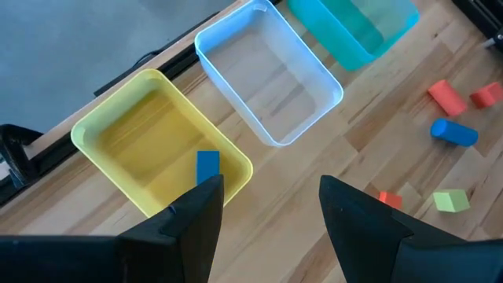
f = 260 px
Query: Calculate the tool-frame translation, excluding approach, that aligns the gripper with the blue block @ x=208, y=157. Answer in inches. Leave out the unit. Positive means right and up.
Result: [-2.7, -3.0]
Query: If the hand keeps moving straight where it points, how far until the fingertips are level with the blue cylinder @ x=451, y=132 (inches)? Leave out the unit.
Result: 11.6
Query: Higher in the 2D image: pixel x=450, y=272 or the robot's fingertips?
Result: the robot's fingertips
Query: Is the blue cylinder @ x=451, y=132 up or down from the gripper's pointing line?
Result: down
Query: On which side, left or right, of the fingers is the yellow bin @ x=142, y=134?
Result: left
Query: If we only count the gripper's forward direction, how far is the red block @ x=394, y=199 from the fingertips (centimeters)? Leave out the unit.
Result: 23.6
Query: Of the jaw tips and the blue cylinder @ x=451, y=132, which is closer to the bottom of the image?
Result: the jaw tips
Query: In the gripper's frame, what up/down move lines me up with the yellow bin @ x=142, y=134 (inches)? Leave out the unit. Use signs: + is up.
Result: -2.1
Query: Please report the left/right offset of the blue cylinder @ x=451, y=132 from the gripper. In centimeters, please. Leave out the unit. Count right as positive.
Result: 31.0
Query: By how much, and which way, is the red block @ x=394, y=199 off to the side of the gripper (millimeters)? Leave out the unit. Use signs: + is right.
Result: 203
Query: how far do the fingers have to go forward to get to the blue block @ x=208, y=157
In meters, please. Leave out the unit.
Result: 0.211
